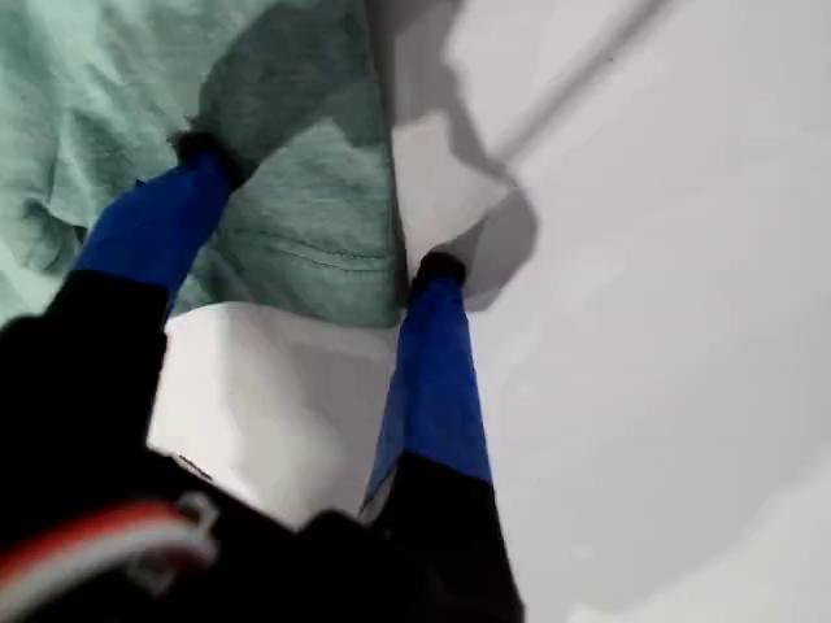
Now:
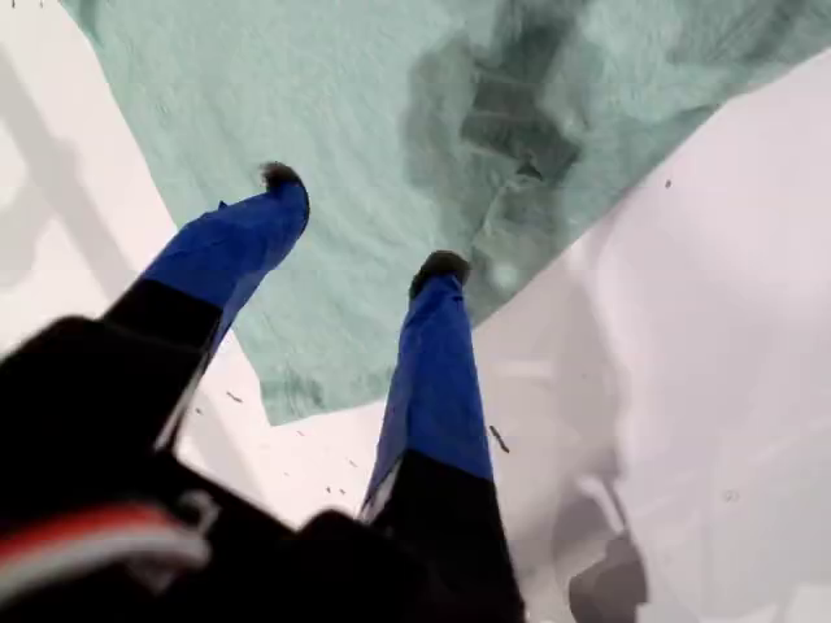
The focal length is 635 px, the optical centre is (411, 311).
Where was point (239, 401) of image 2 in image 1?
out of view
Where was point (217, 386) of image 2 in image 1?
out of view
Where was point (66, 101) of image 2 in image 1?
out of view
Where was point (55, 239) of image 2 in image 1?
out of view
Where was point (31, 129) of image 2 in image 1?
out of view
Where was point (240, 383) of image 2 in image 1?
out of view
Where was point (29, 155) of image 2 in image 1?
out of view
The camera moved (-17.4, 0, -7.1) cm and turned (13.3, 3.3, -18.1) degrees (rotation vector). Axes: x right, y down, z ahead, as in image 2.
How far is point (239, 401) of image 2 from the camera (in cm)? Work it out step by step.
Match in image 1: out of view, so can't triangulate
Estimated depth ~ 36.9 cm
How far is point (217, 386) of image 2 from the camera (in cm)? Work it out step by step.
Match in image 1: out of view, so can't triangulate
Estimated depth ~ 36.9 cm
